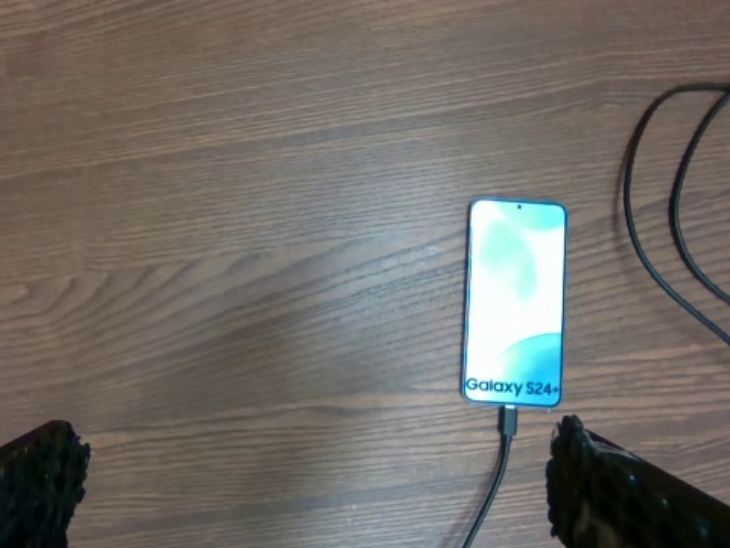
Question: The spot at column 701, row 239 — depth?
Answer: Approximately 0.418 metres.

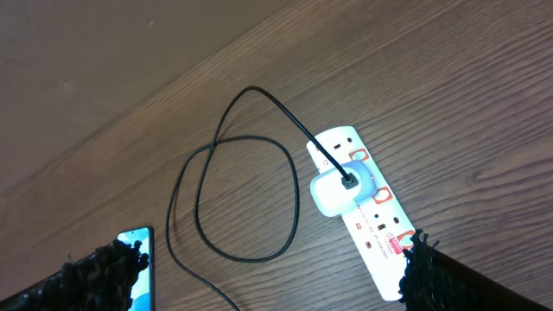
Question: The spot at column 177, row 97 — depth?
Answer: Approximately 0.529 metres.

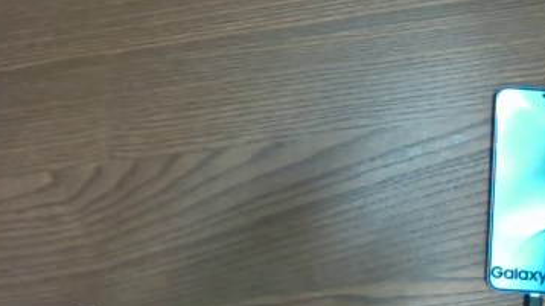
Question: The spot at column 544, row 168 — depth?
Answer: Approximately 0.356 metres.

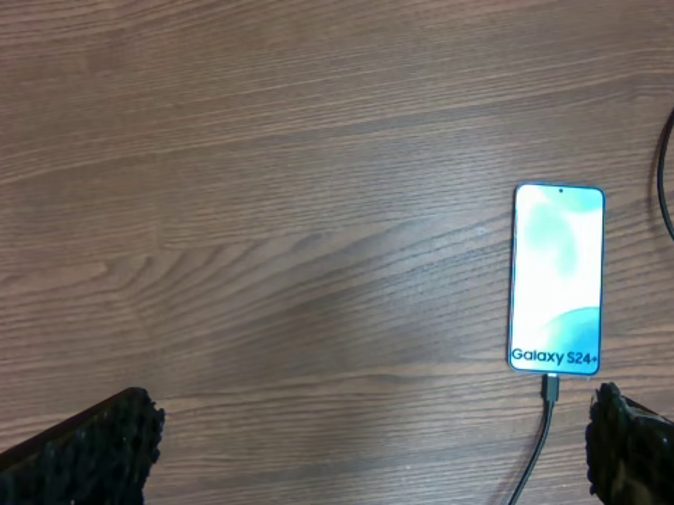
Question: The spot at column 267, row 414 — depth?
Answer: Approximately 0.388 metres.

